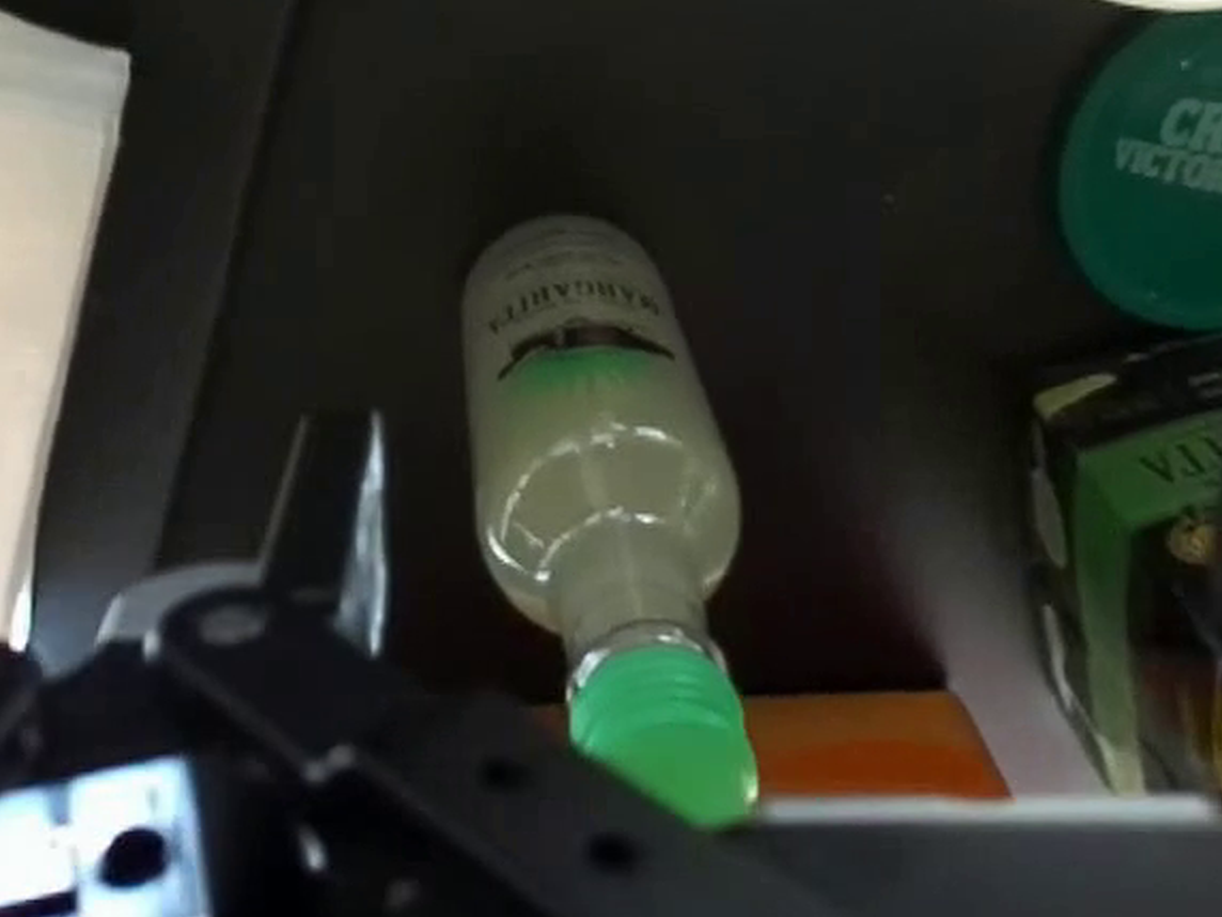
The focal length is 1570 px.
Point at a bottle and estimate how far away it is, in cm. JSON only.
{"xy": [599, 415], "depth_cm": 27.7}
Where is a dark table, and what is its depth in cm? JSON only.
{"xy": [849, 137], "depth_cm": 35.8}
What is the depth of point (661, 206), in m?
0.363
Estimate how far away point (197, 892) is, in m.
0.116
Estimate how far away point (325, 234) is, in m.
0.360
